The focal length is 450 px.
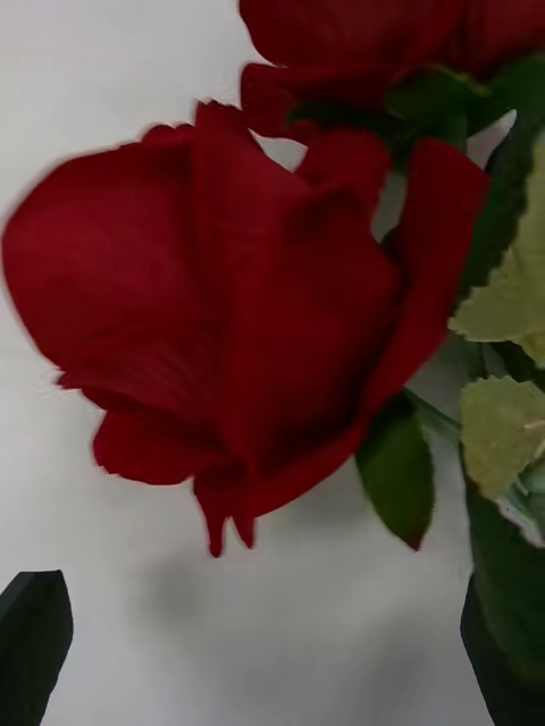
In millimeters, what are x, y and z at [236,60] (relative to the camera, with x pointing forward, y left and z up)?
(148, 11, 102)

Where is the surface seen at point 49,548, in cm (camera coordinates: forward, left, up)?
(13.6, 6.8, -5.7)

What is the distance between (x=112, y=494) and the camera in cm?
13.7

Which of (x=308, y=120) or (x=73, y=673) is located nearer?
(x=308, y=120)

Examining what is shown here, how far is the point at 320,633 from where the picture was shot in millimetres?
129

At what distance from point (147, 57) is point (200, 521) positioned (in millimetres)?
155

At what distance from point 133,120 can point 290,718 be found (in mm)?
193

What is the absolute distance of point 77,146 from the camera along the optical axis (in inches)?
5.85

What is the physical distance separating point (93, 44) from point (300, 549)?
181 mm

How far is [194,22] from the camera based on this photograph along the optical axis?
0.495 feet

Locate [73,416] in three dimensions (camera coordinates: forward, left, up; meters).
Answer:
(0.140, 0.062, -0.017)

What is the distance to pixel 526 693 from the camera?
78 mm

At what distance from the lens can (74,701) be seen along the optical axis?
13.1 centimetres

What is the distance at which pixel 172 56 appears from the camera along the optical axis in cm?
15.0

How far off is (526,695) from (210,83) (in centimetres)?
18.1

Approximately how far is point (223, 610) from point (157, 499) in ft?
0.125

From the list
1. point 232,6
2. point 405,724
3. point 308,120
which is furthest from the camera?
point 232,6

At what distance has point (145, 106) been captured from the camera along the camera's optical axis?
0.488ft

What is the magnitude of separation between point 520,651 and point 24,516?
13.5 centimetres

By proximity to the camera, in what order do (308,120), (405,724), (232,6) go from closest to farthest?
(308,120), (405,724), (232,6)

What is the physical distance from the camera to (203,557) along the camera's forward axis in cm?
13.3

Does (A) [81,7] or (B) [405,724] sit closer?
(B) [405,724]

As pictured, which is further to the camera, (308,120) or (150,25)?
(150,25)
